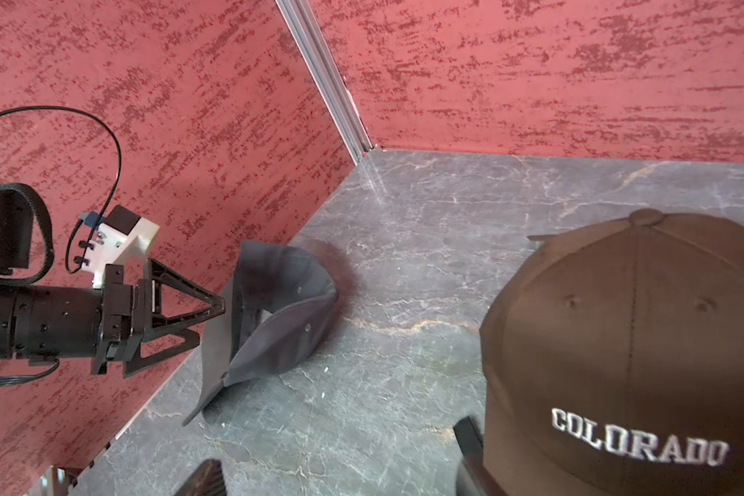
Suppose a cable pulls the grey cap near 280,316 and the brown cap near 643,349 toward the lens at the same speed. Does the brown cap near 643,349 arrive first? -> Yes.
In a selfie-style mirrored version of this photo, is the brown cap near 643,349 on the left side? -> Yes.
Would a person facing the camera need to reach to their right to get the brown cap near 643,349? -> No.
